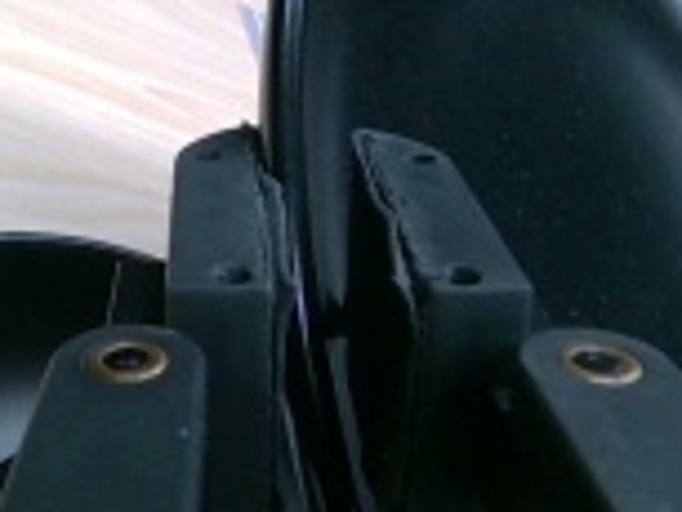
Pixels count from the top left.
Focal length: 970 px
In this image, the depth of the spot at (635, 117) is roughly 23 cm.
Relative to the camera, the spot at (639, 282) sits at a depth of 22 cm.
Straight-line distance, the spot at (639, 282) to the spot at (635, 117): 4 cm.
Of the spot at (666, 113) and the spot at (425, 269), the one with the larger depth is the spot at (666, 113).
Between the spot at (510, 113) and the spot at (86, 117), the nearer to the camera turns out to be the spot at (510, 113).
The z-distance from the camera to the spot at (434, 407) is 8 cm.
